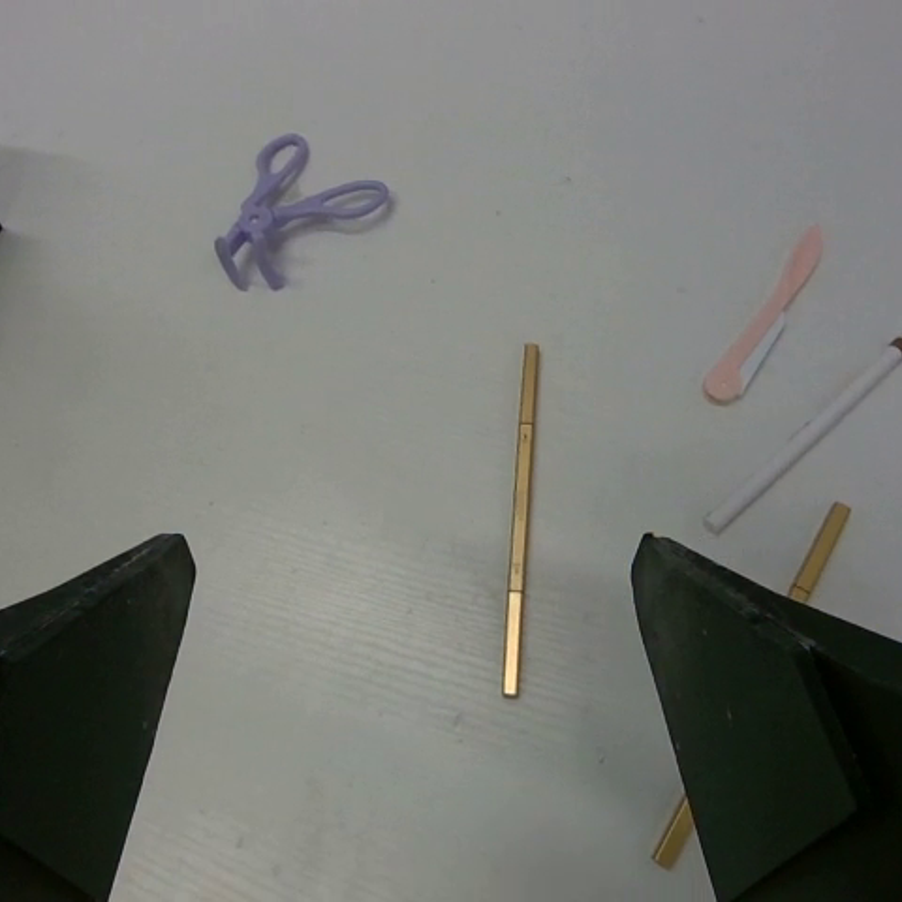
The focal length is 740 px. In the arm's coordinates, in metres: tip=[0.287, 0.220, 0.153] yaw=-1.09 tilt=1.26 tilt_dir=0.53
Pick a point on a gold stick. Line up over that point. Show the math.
Gold stick: at (517, 515)
Going straight down, the gripper lands at: (466, 654)
Error right in the picture ~ 0.023 m
Error up in the picture ~ 0.055 m
Picture right, in the arm's axes = (cos(yaw), sin(yaw)) = (cos(-1.09), sin(-1.09)) = (0.462, -0.887)
Picture up, in the arm's axes = (-sin(yaw), cos(yaw)) = (0.887, 0.462)
Move = error right * picture right + error up * picture up = 0.023 * (0.462, -0.887) + 0.055 * (0.887, 0.462) = (0.059, 0.005) m
New position = tip + move = (0.287, 0.220) + (0.059, 0.005) = (0.346, 0.225) m
Distance to move = sqrt(0.059**2 + 0.005**2) = 0.059 m
Already lined up (within 0.02 m)? 0.059 >= 0.02, so no
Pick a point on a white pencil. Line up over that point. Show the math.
White pencil: at (808, 433)
Going straight down, the gripper lands at: (466, 654)
Error right in the picture ~ 0.142 m
Error up in the picture ~ 0.085 m
Picture right, in the arm's axes = (cos(yaw), sin(yaw)) = (cos(-1.09), sin(-1.09)) = (0.462, -0.887)
Picture up, in the arm's axes = (-sin(yaw), cos(yaw)) = (0.887, 0.462)
Move = error right * picture right + error up * picture up = 0.142 * (0.462, -0.887) + 0.085 * (0.887, 0.462) = (0.141, -0.087) m
New position = tip + move = (0.287, 0.220) + (0.141, -0.087) = (0.428, 0.133) m
Distance to move = sqrt(0.141**2 + (-0.087)**2) = 0.166 m
Already lined up (within 0.02 m)? 0.166 >= 0.02, so no
